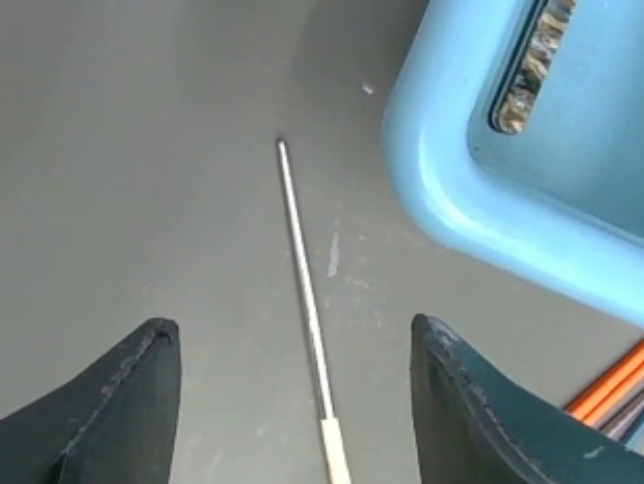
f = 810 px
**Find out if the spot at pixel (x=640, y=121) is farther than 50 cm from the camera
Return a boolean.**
false

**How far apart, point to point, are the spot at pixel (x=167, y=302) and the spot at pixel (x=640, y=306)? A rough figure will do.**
15 cm

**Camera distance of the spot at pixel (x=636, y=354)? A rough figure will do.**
35 cm

